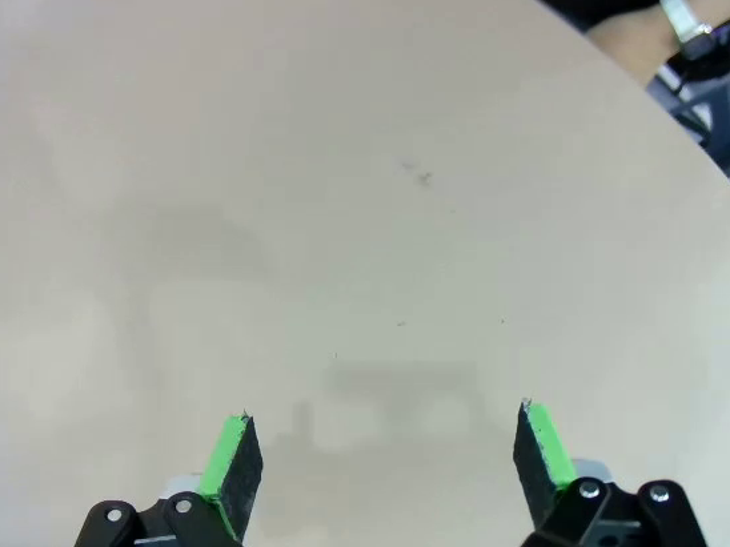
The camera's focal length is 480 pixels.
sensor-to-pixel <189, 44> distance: 27.9cm.
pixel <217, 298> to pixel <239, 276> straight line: 1.7cm.
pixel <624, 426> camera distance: 27.7cm.
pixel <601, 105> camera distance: 31.2cm.
